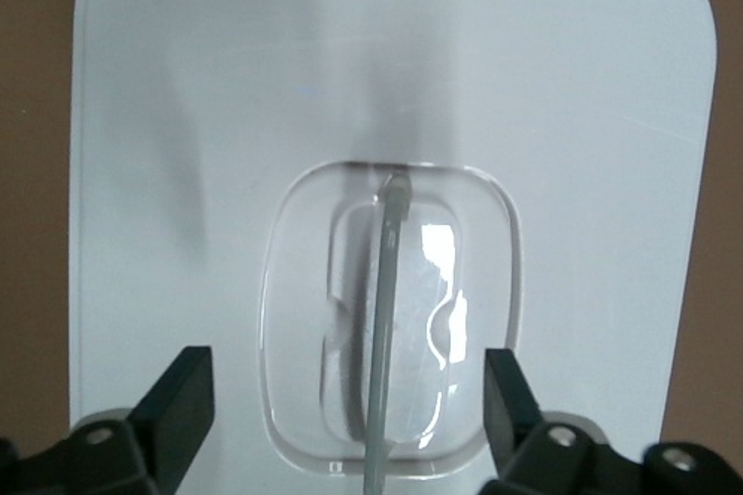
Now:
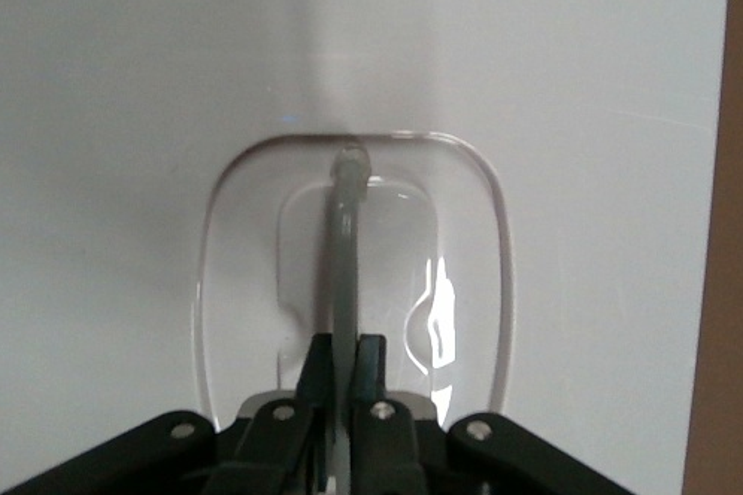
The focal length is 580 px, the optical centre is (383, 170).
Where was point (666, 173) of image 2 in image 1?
[657, 207]
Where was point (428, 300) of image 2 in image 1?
[450, 303]
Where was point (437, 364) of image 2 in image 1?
[453, 359]
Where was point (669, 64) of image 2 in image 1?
[664, 117]
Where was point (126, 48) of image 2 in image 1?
[221, 87]
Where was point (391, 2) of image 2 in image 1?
[437, 58]
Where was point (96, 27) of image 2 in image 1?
[199, 70]
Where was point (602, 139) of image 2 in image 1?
[604, 176]
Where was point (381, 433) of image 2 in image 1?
on the gripper
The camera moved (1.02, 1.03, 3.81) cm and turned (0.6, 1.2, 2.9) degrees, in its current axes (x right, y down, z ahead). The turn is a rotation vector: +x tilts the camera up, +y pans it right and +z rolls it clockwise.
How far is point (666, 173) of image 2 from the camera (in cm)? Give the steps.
In image 1: (657, 207)
Lens distortion: small
Corrected for the turn = (657, 207) rotated by (-0.6, -1.2, -2.9) degrees = (644, 199)
Parallax in y = 199 - 173 = 26 px
Pixels from centre = 199 - 170 = 29 px
Depth = (focal length * move down - pixels from centre * move ahead) / parallax = (580 * 1.03 - 29 * 3.81) / 26 = (597.4 - 110.49) / 26 = 486.91 / 26 = 18.7 cm
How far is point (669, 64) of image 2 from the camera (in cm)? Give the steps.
In image 1: (664, 117)
Lens distortion: small
Corrected for the turn = (664, 117) rotated by (-0.6, -1.2, -2.9) degrees = (646, 110)
Parallax in y = 110 - 64 = 46 px
Pixels from centre = 110 - 170 = -60 px
Depth = (focal length * move down - pixels from centre * move ahead) / parallax = (580 * 1.03 - (-60) * 3.81) / 46 = (597.4 - (-228.6)) / 46 = 826 / 46 = 18.0 cm
